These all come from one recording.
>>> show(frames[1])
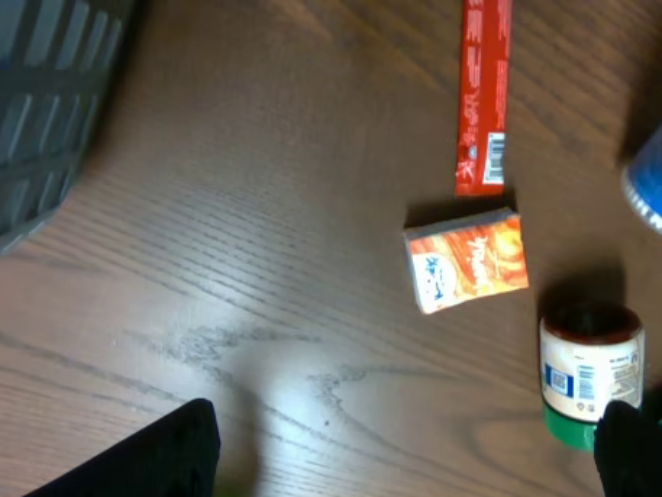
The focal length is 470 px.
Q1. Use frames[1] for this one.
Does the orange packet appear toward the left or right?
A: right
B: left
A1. A

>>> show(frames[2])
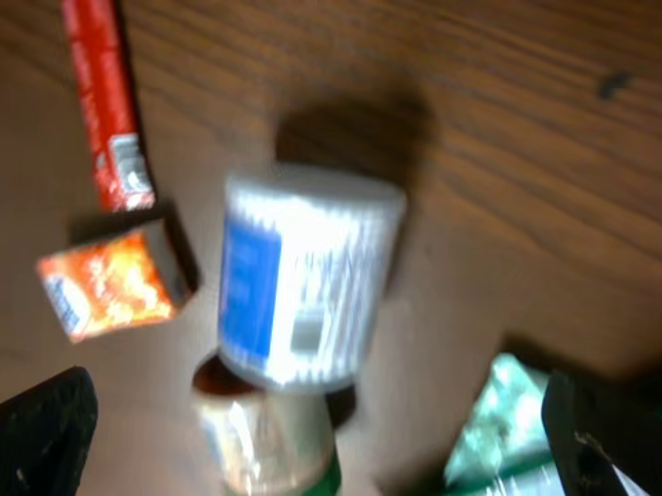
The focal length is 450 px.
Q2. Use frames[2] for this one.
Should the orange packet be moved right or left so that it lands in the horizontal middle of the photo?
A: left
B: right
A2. B

